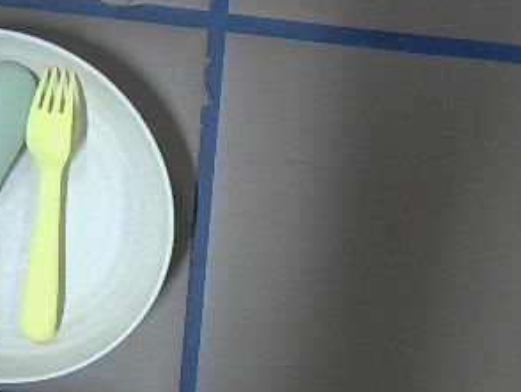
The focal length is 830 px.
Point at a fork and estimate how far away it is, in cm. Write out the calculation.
Position in the image: (52, 112)
Edge pixels: (33, 339), (54, 68)
Size in the image = √((54 − 33)² + (339 − 68)²) = 272 px
Physical size ≈ 15.5 cm
Depth = focal length × physical size / size in the image = 830 × 15.5 / 272 = 47.3 cm
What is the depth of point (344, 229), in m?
0.478
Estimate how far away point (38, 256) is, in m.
0.466
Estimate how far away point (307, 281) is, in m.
0.487
